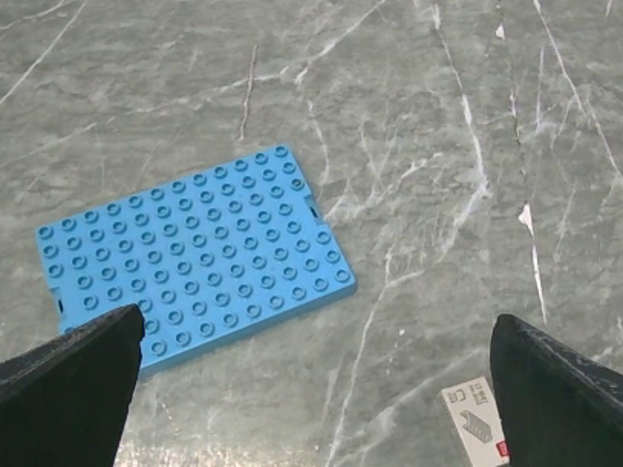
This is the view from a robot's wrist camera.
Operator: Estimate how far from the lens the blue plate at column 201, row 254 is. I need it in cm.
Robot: 41 centimetres
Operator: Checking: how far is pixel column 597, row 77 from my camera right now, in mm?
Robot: 518 millimetres
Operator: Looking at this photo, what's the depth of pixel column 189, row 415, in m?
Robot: 0.38 metres
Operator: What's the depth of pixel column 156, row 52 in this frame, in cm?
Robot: 54 centimetres
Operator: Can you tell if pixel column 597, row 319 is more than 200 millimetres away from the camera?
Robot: yep
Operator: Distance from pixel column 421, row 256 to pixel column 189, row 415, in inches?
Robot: 8 inches
